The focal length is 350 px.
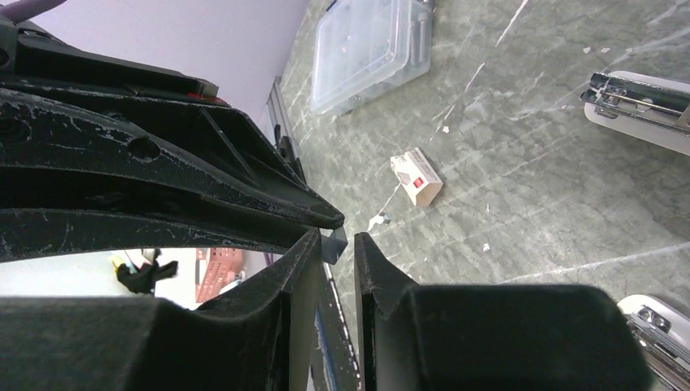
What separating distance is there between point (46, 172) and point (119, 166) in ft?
0.088

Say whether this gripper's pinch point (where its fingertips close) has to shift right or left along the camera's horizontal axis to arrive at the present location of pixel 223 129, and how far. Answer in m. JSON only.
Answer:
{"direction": "left", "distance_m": 0.056}

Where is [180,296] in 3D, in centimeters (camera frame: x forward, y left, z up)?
(285.5, 139.2, -83.7)

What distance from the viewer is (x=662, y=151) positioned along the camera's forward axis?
179 millimetres

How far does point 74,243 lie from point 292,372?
9.7 cm

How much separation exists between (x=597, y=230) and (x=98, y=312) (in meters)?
0.236

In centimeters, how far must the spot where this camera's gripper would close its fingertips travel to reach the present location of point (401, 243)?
21.6

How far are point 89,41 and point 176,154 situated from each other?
0.732 m

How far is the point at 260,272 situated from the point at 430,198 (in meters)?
0.243

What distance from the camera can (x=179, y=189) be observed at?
0.142 m

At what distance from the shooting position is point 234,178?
136 millimetres

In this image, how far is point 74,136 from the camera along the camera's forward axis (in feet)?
0.352

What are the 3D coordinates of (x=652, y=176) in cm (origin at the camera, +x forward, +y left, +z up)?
(18.1, -15.7, 0.9)

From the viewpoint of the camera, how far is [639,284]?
18.2cm

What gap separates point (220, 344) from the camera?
1.78 inches

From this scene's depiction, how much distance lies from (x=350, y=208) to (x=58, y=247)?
348mm

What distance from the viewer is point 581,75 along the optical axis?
0.218 meters

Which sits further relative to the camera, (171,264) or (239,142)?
(171,264)

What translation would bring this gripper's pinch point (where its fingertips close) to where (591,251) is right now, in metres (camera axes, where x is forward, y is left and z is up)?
(0.054, -0.145, -0.015)

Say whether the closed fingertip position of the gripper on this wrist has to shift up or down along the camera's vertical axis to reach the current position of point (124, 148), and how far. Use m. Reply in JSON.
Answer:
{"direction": "up", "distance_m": 0.034}

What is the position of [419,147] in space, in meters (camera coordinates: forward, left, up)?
(0.348, -0.067, 0.045)

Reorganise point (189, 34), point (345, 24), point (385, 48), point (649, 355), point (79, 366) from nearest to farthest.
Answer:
1. point (79, 366)
2. point (649, 355)
3. point (385, 48)
4. point (345, 24)
5. point (189, 34)

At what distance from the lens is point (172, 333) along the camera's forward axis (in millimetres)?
34

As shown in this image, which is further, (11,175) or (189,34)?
(189,34)

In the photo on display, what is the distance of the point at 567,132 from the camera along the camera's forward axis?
0.728 feet

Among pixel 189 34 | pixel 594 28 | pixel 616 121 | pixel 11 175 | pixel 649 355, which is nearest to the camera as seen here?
pixel 11 175

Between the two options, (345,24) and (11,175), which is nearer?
(11,175)
